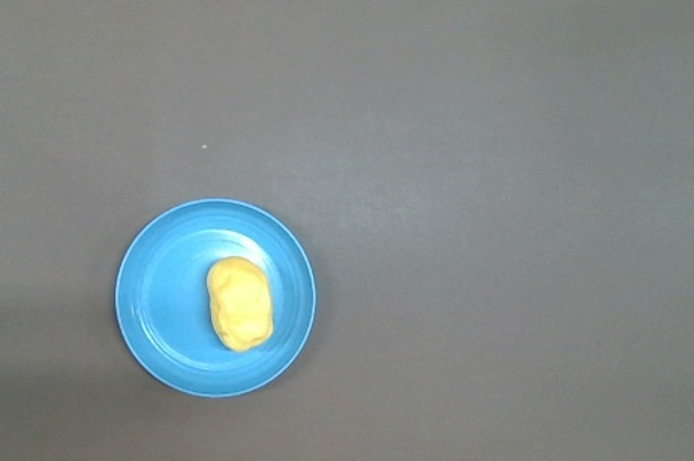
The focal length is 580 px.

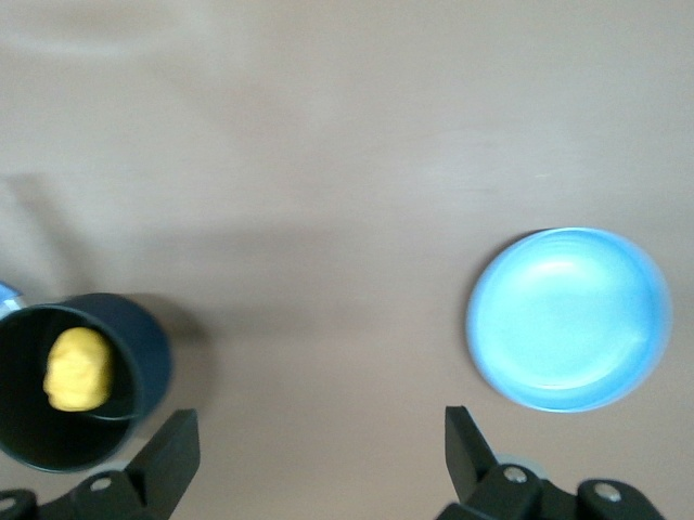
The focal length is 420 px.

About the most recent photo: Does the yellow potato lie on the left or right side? left
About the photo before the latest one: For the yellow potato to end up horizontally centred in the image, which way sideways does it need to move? right
